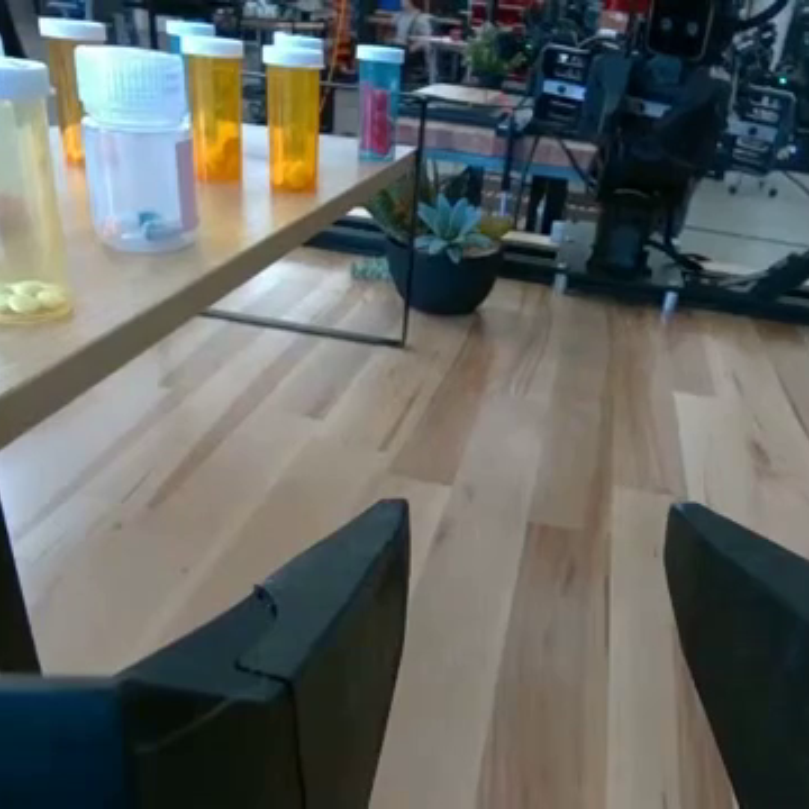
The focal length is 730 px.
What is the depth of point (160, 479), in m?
0.376
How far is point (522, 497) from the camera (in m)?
0.399
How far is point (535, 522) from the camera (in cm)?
38.2
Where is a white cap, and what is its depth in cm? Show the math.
Position in the image: (129, 77)
Opposite edges: (77, 84), (183, 84)
Size in the image = 183 - 77 = 106 px
Real size: about 3.1 cm
Distance = focal length * real size / size in the image = 730 * 3.1 / 106 = 21.3 cm
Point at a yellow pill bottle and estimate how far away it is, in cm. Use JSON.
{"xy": [214, 55], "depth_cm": 32.0}
